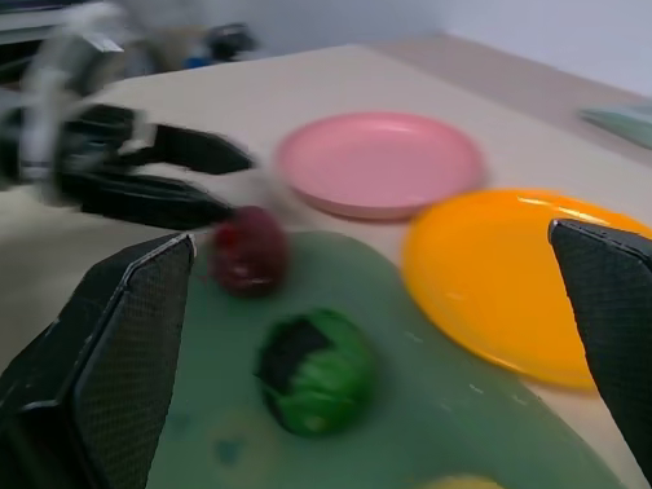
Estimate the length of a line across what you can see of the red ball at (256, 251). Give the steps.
Physical size ≈ 4.8 cm
Edge pixels: (212, 251), (287, 251)
Size in the image = 287 - 212 = 75 px
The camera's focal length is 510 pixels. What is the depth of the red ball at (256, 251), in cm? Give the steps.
Distance from the camera = focal length * physical size / size in the image = 510 * 4.8 / 75 = 32.6 cm
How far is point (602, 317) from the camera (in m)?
0.083
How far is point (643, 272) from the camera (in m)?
0.072
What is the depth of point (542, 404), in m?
0.268
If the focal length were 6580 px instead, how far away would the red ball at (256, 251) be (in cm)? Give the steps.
Distance from the camera = focal length * physical size / size in the image = 6580 * 4.8 / 75 = 421.1 cm
